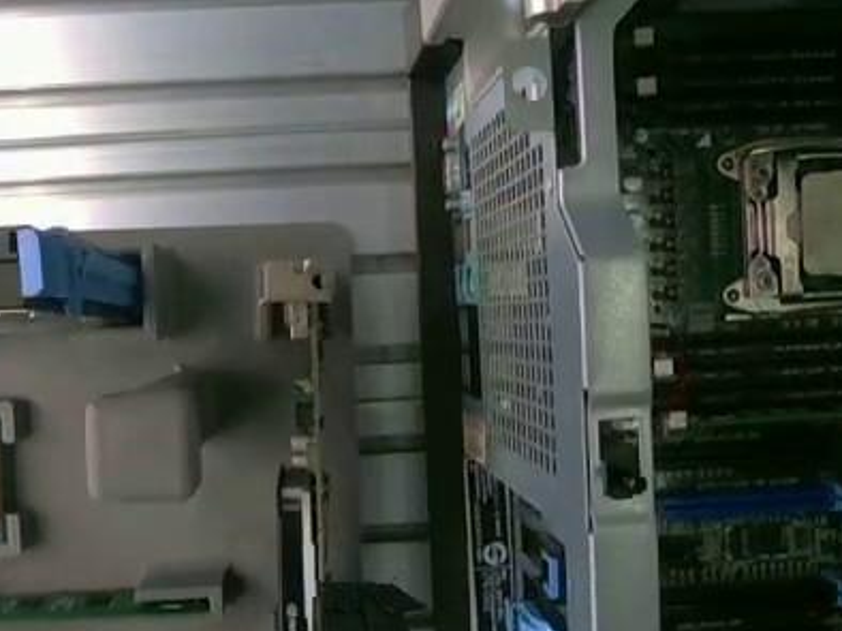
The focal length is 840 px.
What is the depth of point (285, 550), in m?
0.297
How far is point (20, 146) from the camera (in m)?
0.368
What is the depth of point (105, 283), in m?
0.279
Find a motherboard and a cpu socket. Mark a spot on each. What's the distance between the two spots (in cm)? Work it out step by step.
Motherboard: at (817, 159), depth ≈ 35.4 cm
Cpu socket: at (840, 210), depth ≈ 35.1 cm
Gap across the image ≈ 2.4 cm
Depth gap = 35.4 - 35.1 = 0.3 cm
Total distance = sqrt(gap across the image^2 + depth gap^2) = sqrt(2.4^2 + 0.3^2) = 2.4 cm
